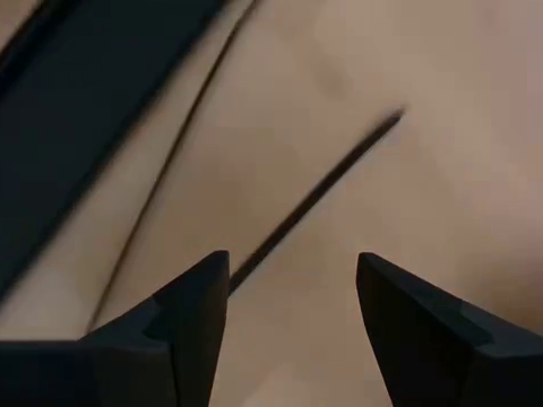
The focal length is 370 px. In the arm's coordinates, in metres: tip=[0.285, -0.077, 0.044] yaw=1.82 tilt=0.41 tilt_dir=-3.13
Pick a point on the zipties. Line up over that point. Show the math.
Zipties: pixel (315, 200)
Where the gripper would land: (271, 251)
Offset right in the picture ≈ 0.019 m
Offset up in the picture ≈ 0.022 m
Picture right, in the arm's axes = (cos(yaw), sin(yaw)) = (cos(1.82), sin(1.82)) = (-0.247, 0.969)
Picture up, in the arm's axes = (-sin(yaw), cos(yaw)) = (-0.969, -0.247)
Move = offset right × picture right + offset up × picture up = 0.019 × (-0.247, 0.969) + 0.022 × (-0.969, -0.247) = (-0.026, 0.013) m
Goal = tip + move = (0.285, -0.077) + (-0.026, 0.013) = (0.259, -0.064) m
Distance to move = √((-0.026)² + 0.013²) = 0.029 m
Lined up already (within 0.02 m)? 0.029 ≥ 0.02, so no
